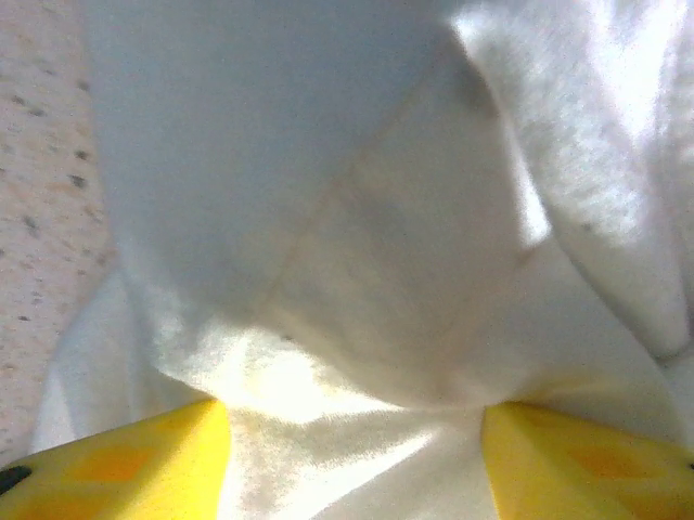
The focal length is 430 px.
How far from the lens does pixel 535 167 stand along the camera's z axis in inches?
2.90

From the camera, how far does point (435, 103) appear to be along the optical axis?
0.072 meters

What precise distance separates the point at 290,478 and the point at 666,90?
0.360 feet

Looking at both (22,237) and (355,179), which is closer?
(355,179)

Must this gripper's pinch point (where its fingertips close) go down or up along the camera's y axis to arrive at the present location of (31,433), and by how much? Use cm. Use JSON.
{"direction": "down", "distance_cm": 2.0}

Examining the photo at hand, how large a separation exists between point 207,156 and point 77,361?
0.069 meters

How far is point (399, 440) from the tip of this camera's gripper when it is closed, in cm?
1.2

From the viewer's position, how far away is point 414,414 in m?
0.093

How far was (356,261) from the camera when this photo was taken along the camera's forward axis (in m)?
0.082

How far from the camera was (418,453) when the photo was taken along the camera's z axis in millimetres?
98

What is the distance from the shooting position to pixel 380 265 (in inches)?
3.23

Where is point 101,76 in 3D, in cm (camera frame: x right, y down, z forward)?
(-4.9, -3.7, 8.3)

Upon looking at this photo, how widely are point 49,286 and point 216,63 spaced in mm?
75

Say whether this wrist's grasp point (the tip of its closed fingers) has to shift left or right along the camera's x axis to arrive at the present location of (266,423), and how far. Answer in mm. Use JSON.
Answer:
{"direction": "left", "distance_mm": 21}

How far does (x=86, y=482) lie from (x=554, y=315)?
3.28 inches

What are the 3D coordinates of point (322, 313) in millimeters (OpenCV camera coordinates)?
(-5, 10, 86)

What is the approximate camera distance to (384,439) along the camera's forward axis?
0.318 feet

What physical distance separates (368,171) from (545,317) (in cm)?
4.4

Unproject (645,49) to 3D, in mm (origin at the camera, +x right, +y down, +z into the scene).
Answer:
(45, -33, 64)

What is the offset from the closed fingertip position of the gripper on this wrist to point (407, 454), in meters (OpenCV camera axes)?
(0.012, 0.010, 0.005)

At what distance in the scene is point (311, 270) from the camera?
8.4 cm

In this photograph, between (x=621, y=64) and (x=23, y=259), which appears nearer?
(x=621, y=64)

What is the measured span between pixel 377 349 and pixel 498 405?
1.08 inches

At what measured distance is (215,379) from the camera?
94 millimetres
